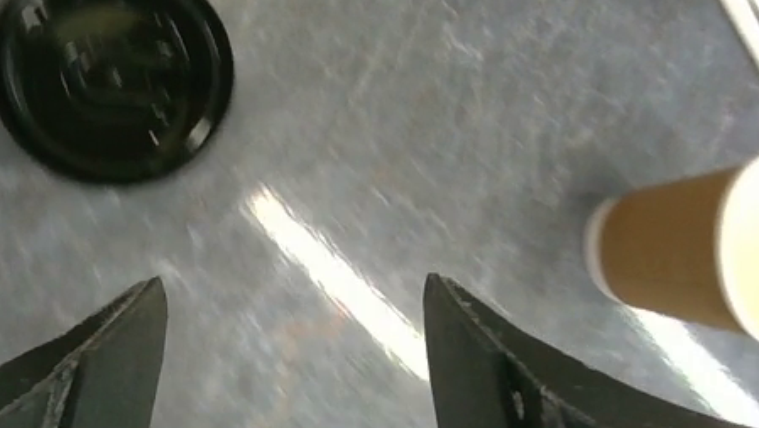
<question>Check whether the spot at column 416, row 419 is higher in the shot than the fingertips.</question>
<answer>no</answer>
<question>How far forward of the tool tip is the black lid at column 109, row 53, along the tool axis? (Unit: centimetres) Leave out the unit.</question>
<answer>13.5</answer>
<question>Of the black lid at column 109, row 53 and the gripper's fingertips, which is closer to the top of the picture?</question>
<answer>the black lid at column 109, row 53</answer>
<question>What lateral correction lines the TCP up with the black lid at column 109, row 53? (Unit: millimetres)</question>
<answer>left by 74</answer>
